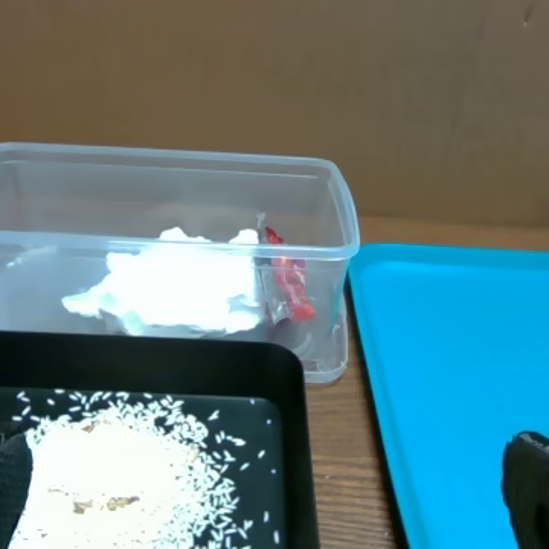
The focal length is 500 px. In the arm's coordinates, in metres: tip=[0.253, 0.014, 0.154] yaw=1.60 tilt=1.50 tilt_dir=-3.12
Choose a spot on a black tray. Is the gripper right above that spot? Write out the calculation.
Black tray: pixel (240, 378)
Spot straight below the gripper: below the picture
Gap right in the picture ≈ -0.010 m
Gap up in the picture ≈ 0.181 m
Picture right, in the arm's axes = (cos(yaw), sin(yaw)) = (cos(1.60), sin(1.60)) = (-0.029, 1.000)
Picture up, in the arm's axes = (-sin(yaw), cos(yaw)) = (-1.000, -0.029)
Move = gap right · picture right + gap up · picture up = -0.010 · (-0.029, 1.000) + 0.181 · (-1.000, -0.029) = (-0.181, -0.015) m
New position = tip + move = (0.253, 0.014) + (-0.181, -0.015) = (0.072, -0.001) m
Distance to move = √((-0.181)² + (-0.015)²) = 0.182 m
Lined up (within 0.02 m)? 0.182 ≥ 0.02, so no
